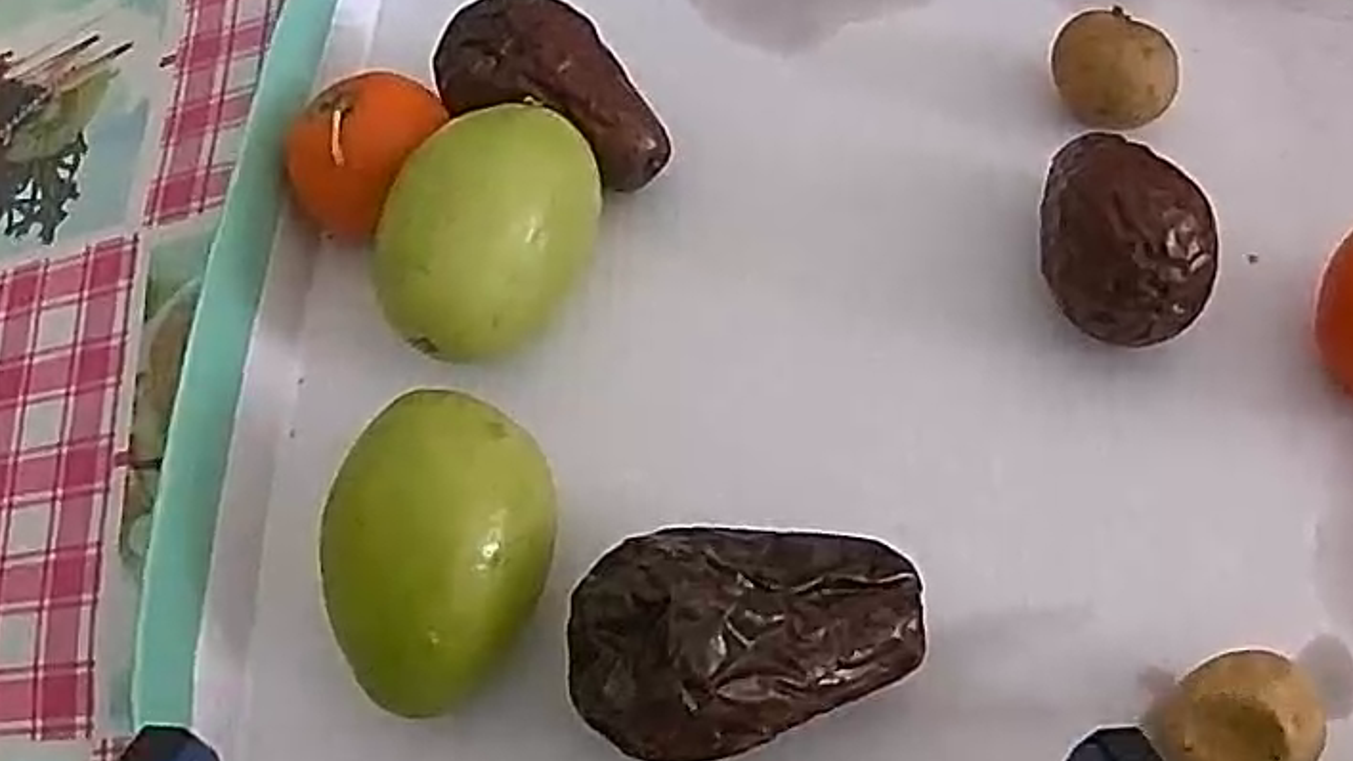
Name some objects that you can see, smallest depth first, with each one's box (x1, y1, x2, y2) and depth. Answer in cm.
green jujube fruit: [319, 388, 556, 717], 17.9 cm
dried brown date: [1040, 132, 1219, 346], 18.2 cm
green jujube fruit: [373, 103, 602, 361], 20.1 cm
small brown longan: [1049, 8, 1179, 130], 21.1 cm

